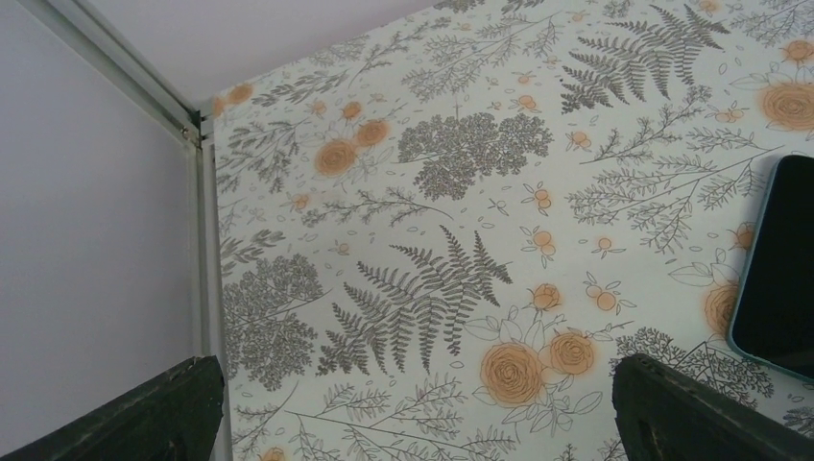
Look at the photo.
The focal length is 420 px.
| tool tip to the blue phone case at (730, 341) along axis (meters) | 0.125 |
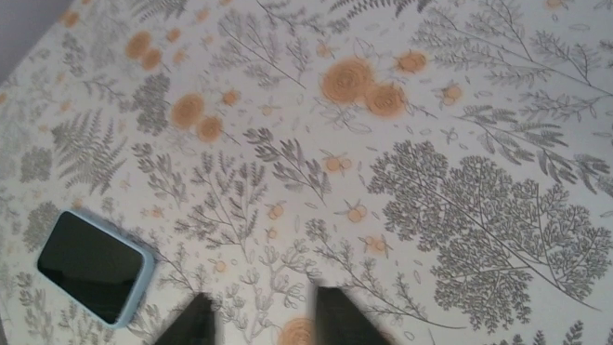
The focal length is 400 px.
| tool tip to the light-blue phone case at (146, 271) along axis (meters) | 0.218 |
